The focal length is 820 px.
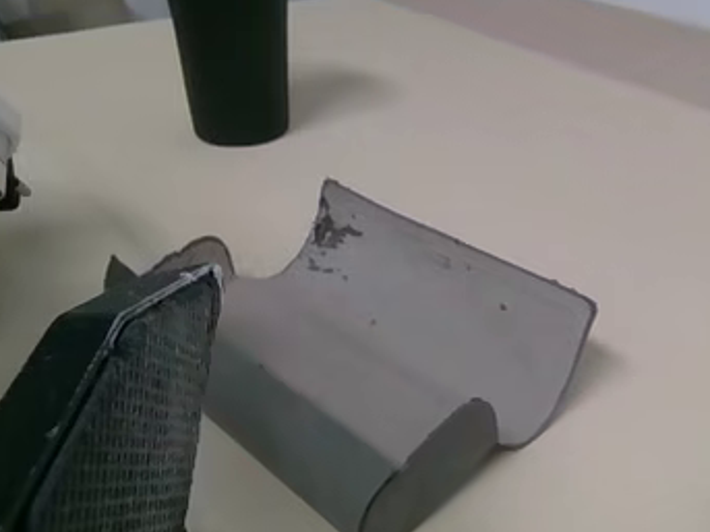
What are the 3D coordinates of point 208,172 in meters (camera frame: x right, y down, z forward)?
(-0.085, -0.055, 0.482)

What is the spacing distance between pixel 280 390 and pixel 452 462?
5.8 centimetres

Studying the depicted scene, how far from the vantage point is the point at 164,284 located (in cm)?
8.7

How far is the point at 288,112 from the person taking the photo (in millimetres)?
535

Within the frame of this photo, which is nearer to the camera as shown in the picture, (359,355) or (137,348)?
(137,348)

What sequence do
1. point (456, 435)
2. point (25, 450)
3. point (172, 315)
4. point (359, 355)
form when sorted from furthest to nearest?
point (359, 355), point (456, 435), point (172, 315), point (25, 450)

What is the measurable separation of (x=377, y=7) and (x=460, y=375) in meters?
0.614

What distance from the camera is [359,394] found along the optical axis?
292mm

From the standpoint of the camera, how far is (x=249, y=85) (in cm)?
49.5

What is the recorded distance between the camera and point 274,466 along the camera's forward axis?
26.5 cm

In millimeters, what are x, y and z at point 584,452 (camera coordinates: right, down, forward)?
(76, 61, 261)

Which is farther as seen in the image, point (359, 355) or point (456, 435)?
point (359, 355)

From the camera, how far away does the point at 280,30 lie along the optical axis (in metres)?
0.505

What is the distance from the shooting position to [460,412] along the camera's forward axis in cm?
24.5

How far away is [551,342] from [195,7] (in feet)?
0.955

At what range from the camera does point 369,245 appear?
35.4 cm

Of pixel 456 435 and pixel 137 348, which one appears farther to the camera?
pixel 456 435

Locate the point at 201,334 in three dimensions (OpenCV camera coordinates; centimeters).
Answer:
(-1.7, 0.8, 9.5)

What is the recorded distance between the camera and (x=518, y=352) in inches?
11.56

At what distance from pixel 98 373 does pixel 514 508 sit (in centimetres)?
20.0

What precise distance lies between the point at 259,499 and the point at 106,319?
0.193 metres

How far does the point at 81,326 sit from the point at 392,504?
0.172m

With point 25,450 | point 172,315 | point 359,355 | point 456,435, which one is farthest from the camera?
point 359,355
